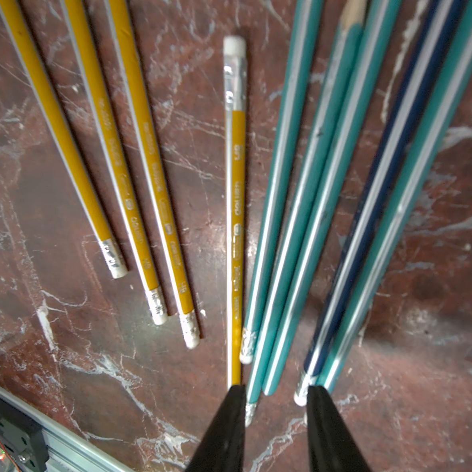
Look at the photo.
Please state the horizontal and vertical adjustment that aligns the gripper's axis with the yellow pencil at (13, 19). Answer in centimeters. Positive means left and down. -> (+10.7, -11.4)
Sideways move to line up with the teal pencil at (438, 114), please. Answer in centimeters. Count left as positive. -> -4.3
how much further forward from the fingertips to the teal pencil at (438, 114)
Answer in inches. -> 0.7
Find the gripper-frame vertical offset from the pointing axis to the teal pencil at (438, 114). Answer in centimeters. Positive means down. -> -8.4
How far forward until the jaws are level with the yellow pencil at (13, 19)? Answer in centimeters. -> 7.1
